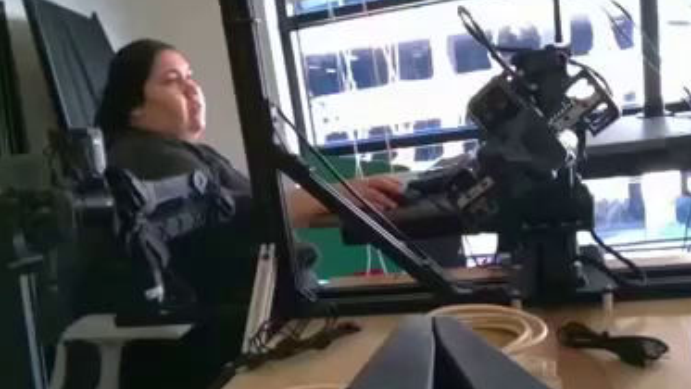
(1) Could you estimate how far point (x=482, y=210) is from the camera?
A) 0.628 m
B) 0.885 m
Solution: A
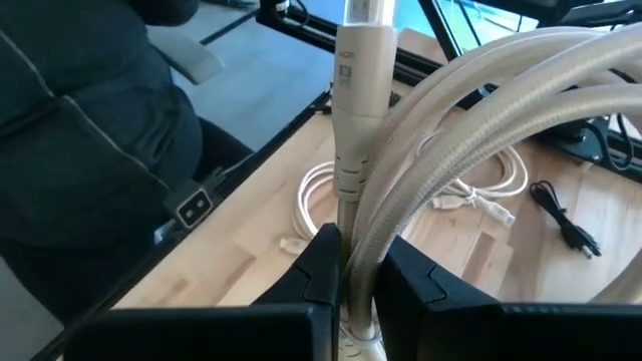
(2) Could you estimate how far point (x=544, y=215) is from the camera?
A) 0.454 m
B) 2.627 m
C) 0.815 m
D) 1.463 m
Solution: A
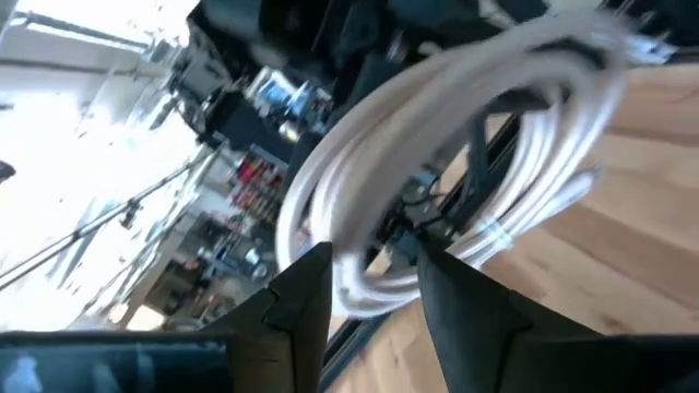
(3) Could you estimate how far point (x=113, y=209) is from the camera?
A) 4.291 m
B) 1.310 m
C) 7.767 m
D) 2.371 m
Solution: A
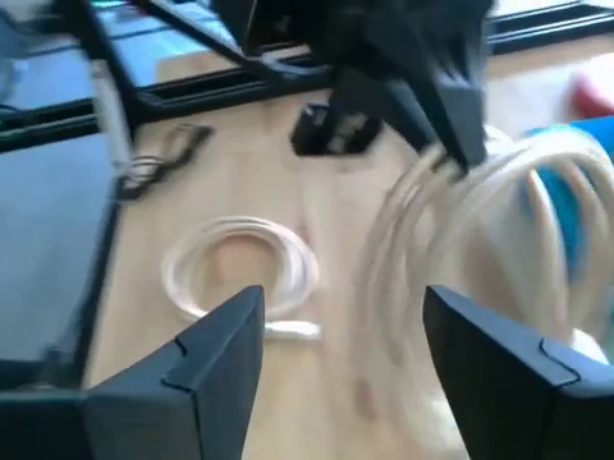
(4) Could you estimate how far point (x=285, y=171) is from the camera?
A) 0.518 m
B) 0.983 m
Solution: A
